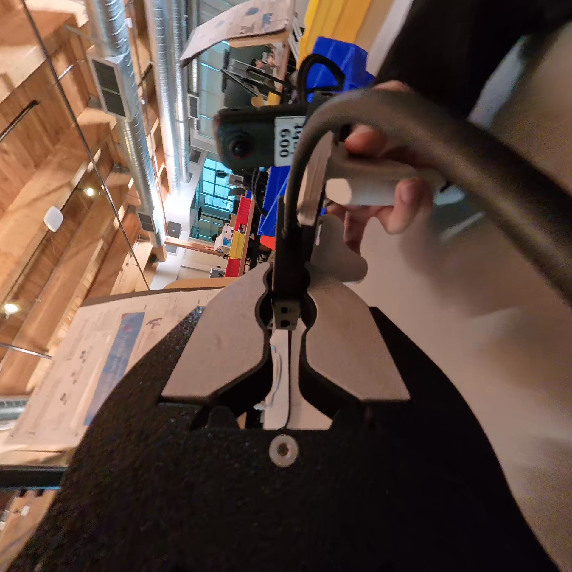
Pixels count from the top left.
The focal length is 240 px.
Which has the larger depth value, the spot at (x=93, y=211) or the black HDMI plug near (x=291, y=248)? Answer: The spot at (x=93, y=211), I'd say.
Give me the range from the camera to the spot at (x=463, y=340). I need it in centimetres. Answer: Its depth is about 15.8cm.
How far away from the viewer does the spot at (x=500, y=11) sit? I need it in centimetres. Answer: 13.7cm.
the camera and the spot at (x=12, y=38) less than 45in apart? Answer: no
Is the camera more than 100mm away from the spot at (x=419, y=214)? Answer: yes
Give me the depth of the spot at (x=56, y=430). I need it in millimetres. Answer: Somewhere near 422mm.
